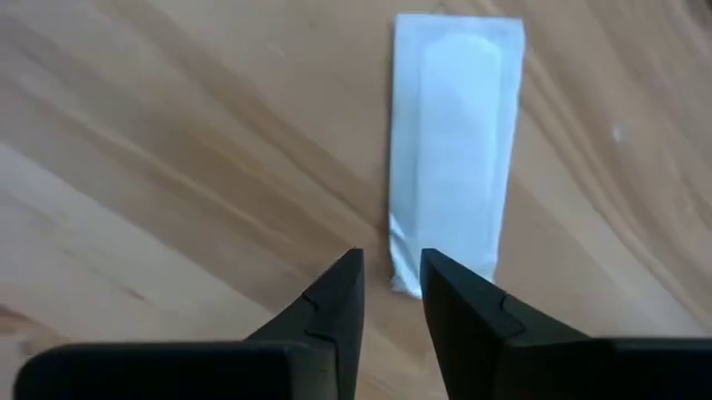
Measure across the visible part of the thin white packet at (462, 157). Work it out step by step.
Actual size ≈ 4.0 cm
Opposite edges: (391, 154), (510, 159)
Apparent size = sqrt((510 - 391)^2 + (159 - 154)^2) = 119 px
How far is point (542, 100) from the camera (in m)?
0.12
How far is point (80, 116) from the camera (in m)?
0.10
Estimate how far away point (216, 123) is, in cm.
10.2
